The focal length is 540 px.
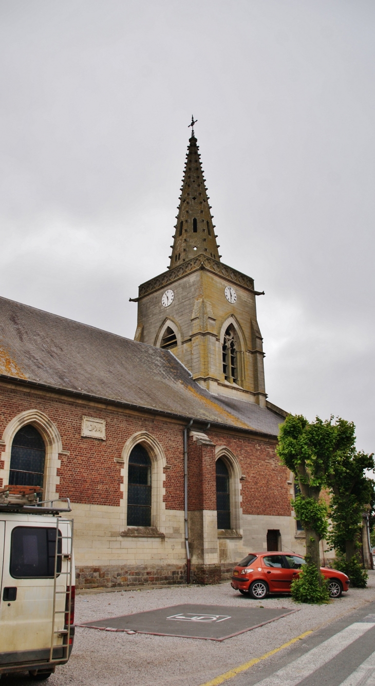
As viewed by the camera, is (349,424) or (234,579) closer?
(234,579)

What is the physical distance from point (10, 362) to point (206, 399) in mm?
10384

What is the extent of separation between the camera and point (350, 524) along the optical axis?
17.8m

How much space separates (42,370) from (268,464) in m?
11.0

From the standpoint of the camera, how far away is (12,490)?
21.9 feet

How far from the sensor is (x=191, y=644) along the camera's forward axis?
8.29 m

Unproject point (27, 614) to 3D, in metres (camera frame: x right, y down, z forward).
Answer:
(-1.76, 3.00, 5.96)

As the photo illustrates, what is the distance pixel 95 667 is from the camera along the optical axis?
6977 millimetres

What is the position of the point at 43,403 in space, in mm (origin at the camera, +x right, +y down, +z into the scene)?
(-4272, 1788, 16062)

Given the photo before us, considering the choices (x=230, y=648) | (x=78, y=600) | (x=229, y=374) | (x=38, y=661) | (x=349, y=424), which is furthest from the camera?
(x=229, y=374)

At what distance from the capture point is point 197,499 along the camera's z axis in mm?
19125

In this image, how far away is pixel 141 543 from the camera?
1755cm

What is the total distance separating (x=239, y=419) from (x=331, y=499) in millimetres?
5910

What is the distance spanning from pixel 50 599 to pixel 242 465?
16356 mm

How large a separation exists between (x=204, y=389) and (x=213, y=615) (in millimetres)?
15383

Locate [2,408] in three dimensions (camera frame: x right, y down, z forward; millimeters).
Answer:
(-5178, 1824, 15094)

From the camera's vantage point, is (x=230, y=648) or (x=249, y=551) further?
(x=249, y=551)

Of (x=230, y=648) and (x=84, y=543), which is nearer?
(x=230, y=648)

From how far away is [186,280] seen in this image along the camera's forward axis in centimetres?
2961

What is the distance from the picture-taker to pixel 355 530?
58.3 feet

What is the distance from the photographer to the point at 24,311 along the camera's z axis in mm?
20906

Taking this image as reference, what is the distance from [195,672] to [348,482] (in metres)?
12.8

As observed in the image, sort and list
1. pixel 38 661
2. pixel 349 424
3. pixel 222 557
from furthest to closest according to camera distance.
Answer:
pixel 222 557 → pixel 349 424 → pixel 38 661
